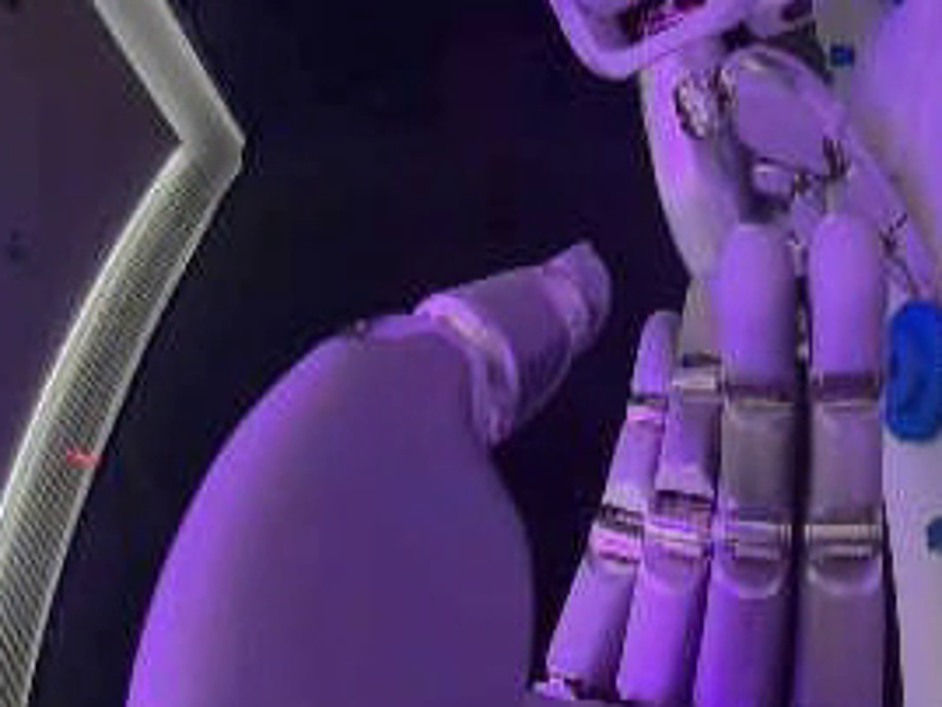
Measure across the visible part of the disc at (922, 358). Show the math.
True size ≈ 5.9 cm
Edge pixels: (922, 302), (922, 442)
Size in the image = 442 - 302 = 140 px
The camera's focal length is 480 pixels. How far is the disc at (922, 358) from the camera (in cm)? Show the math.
Distance = focal length × true size / size in the image = 480 × 5.9 / 140 = 20.2 cm
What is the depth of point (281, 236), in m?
1.073
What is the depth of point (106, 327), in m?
1.005
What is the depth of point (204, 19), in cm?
103.3
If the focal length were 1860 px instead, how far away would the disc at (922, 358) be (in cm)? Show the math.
Distance = focal length × true size / size in the image = 1860 × 5.9 / 140 = 78.4 cm
